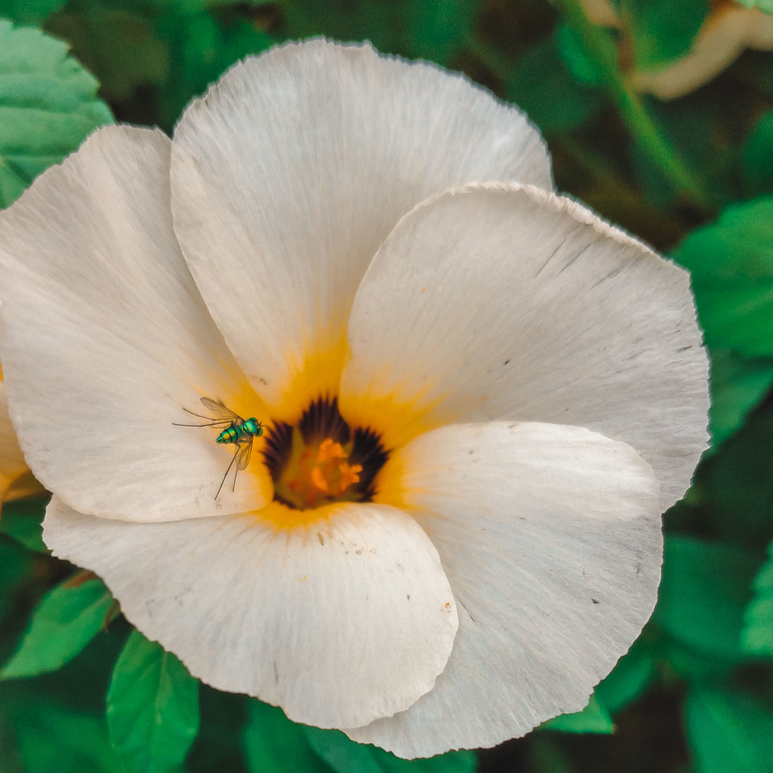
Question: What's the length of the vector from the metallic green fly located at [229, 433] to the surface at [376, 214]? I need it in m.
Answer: 0.020

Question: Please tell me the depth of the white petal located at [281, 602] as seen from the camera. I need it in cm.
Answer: 8.7

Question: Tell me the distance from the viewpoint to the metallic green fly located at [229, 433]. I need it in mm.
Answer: 92

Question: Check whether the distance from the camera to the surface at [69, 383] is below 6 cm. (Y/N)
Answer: N

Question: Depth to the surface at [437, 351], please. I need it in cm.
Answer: 9.6

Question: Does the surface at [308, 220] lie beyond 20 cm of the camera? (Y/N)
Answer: N

